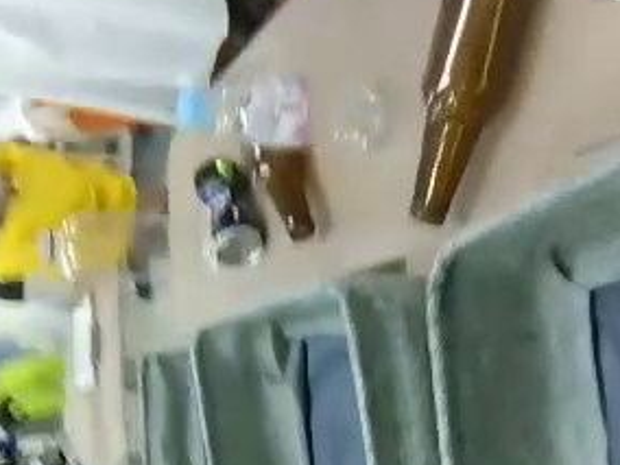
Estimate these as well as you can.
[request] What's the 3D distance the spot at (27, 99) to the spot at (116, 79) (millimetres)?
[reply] approximately 157 mm
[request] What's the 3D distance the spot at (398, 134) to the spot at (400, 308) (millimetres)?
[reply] approximately 182 mm
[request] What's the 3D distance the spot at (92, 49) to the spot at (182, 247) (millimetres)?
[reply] approximately 349 mm
